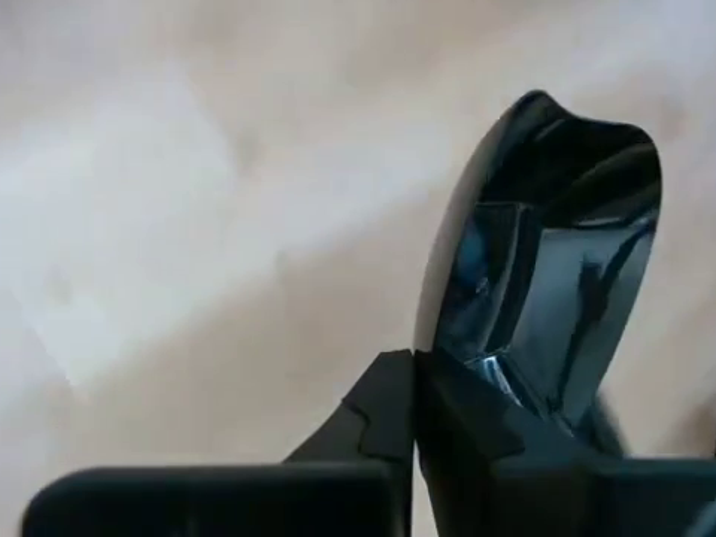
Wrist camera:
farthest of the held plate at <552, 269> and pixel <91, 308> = pixel <91, 308>
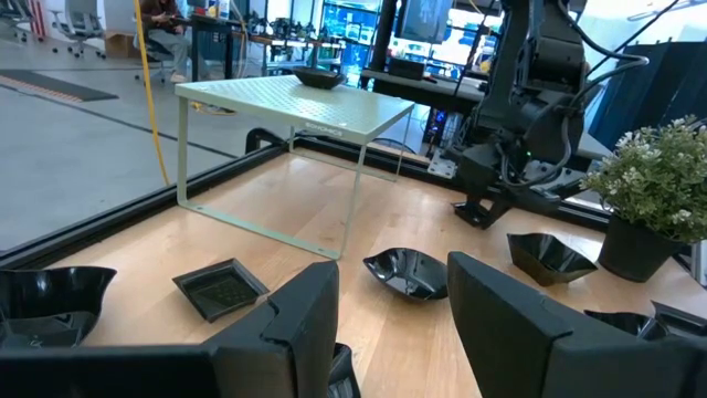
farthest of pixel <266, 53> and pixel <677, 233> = pixel <266, 53>
